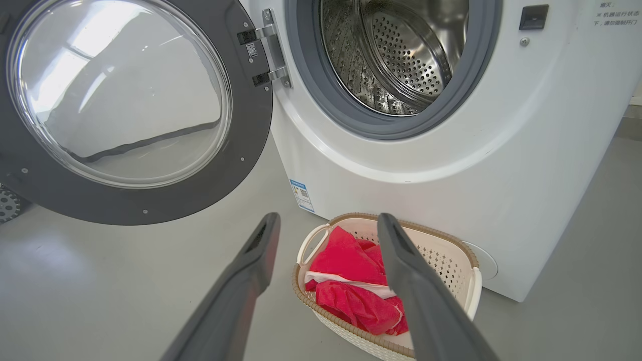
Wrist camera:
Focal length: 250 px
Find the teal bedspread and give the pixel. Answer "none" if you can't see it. none
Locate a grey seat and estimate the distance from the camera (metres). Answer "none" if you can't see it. none
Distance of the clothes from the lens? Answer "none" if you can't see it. 0.457m
